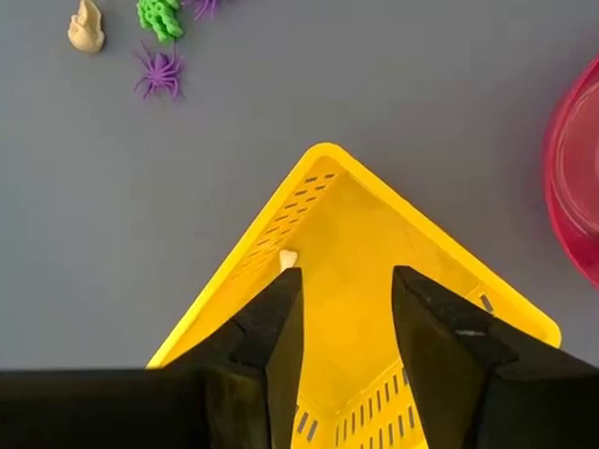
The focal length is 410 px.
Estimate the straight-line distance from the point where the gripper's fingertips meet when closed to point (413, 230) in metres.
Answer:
0.099

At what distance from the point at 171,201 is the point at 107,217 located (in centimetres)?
4.6

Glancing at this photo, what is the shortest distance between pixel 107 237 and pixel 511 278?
0.225m

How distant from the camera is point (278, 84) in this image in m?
0.197

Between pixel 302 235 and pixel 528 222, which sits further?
pixel 302 235

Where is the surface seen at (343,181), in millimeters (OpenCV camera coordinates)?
(22, -21, 200)

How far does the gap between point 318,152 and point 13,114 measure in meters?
0.208

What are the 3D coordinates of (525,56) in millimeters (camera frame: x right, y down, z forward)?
(95, -70, 167)

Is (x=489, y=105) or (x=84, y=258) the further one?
(x=84, y=258)

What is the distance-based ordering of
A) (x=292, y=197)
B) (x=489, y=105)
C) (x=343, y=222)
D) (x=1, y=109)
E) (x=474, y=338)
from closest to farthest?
(x=474, y=338), (x=292, y=197), (x=489, y=105), (x=343, y=222), (x=1, y=109)

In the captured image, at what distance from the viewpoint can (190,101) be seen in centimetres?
21.1

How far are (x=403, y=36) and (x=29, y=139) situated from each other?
0.724 feet

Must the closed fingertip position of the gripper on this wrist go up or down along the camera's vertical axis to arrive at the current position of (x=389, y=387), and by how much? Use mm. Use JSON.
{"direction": "down", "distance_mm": 66}

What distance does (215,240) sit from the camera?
0.750 feet

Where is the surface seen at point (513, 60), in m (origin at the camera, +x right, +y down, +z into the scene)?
(0.090, -0.069, 0.168)

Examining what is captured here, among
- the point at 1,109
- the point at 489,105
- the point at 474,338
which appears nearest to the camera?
the point at 474,338

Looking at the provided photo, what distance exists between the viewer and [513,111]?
0.568 feet

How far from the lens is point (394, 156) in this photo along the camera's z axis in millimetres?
191

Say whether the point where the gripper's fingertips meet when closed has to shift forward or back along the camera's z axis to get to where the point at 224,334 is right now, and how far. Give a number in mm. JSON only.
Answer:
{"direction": "back", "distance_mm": 40}

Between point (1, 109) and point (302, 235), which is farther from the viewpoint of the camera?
point (1, 109)

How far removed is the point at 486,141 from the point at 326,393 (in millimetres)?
159

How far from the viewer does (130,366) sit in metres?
0.272

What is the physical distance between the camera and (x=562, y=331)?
19.2cm

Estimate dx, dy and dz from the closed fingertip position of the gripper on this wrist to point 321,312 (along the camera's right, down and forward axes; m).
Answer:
(-0.001, 0.030, 0.112)

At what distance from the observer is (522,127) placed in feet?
0.571

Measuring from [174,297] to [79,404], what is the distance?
221 millimetres

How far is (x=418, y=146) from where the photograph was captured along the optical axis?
187 mm
